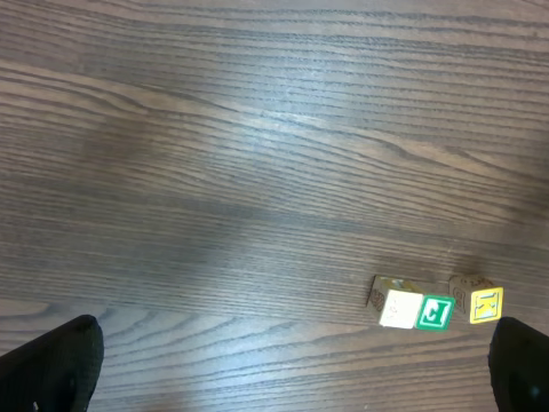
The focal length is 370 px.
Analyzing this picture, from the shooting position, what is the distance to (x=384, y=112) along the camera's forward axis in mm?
281

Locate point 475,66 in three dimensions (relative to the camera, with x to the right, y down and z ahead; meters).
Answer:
(0.158, -0.109, 0.284)

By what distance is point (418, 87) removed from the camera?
0.920 ft

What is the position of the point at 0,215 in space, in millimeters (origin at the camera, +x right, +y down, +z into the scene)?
(-183, 6, 255)

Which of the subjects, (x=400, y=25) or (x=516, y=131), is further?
(x=516, y=131)

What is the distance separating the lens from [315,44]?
26.2 centimetres

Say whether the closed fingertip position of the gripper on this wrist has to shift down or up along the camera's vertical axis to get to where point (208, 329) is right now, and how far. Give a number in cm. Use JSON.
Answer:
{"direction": "down", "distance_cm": 6.4}

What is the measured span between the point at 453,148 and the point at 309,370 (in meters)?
0.22

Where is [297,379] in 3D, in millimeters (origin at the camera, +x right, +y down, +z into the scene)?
(21, 150, 320)

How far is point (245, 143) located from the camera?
10.62 inches

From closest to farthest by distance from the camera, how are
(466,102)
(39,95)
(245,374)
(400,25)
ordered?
(39,95)
(400,25)
(466,102)
(245,374)

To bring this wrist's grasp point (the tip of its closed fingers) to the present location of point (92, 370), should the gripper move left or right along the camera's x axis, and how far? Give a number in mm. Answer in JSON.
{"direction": "left", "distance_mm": 45}

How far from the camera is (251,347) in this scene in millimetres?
306

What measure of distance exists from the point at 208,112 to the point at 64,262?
5.78 inches

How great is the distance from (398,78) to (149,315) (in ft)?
0.86

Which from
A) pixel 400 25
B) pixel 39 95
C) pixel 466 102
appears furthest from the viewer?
pixel 466 102

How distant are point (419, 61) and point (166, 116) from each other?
191mm

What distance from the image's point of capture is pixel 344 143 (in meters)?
0.28

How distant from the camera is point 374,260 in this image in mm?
307

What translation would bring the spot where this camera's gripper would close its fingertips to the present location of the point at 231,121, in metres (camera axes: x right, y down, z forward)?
(-0.033, -0.093, 0.170)

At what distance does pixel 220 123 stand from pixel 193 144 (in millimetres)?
24

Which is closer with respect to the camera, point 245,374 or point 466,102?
point 466,102

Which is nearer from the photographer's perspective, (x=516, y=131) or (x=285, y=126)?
(x=285, y=126)

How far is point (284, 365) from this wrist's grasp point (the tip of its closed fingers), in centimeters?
24.2

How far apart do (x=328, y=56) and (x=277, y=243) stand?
5.64 inches

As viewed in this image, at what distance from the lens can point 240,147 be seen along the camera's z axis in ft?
0.89

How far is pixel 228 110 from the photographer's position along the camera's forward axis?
0.862 feet
